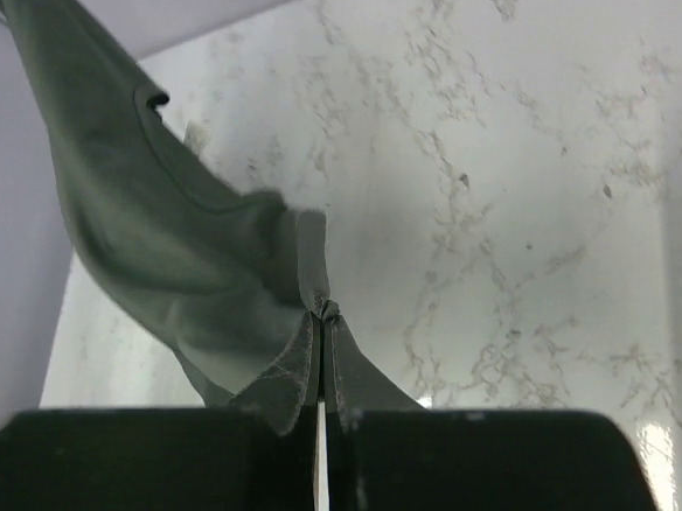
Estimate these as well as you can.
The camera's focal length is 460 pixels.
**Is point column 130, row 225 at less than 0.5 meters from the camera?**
Yes.

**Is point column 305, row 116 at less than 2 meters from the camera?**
Yes.

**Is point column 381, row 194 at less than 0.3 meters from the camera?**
No.

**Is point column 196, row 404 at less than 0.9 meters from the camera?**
Yes.

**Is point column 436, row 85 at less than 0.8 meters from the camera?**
Yes.

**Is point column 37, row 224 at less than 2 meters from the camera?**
Yes.

